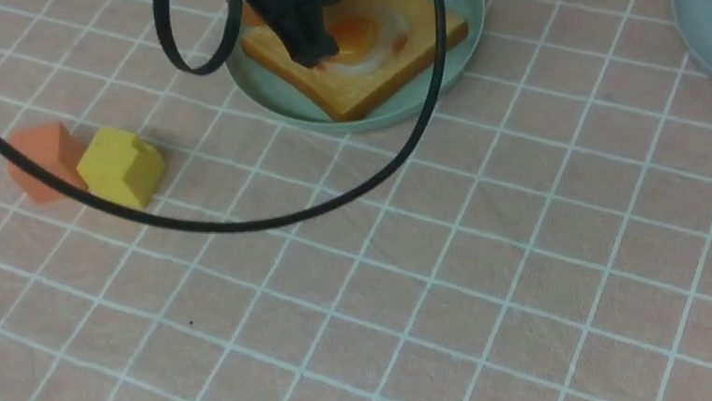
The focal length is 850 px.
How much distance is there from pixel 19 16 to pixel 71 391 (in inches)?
13.35

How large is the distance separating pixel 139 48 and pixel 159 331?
0.244m

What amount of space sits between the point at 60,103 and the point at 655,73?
42.1cm

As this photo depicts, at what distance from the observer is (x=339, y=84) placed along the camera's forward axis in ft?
1.917

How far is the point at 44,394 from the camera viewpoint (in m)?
0.509

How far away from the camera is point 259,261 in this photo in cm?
53.5

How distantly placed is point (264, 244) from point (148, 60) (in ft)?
0.645

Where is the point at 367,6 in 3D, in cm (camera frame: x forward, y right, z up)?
(60.7, 0.8, 13.5)

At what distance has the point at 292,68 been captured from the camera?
0.601 m

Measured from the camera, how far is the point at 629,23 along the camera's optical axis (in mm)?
594

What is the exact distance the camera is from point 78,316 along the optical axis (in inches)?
21.09

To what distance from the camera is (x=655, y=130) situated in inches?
21.26

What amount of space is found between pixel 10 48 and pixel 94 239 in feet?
0.681

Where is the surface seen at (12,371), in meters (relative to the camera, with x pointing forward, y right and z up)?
(0.523, -0.206, -0.103)

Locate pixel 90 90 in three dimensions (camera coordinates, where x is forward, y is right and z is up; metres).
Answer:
(0.645, -0.193, 0.079)

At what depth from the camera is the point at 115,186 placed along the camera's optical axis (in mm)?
561

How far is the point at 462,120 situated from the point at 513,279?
126 mm

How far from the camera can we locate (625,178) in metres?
0.522

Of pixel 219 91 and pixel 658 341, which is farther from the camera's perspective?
pixel 219 91
